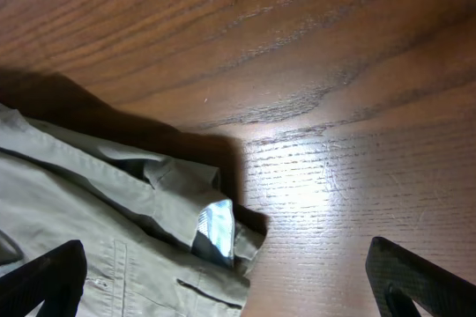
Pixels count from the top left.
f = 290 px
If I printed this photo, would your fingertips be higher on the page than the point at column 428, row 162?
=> No.
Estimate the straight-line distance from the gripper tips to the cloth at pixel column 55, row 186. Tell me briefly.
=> Close to 0.172 m.
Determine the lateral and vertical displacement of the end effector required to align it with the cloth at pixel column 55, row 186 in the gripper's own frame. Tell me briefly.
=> You'd move 0.126 m left and 0.036 m down.
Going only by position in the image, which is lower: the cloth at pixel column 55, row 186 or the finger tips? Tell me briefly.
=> The finger tips are lower in the image.
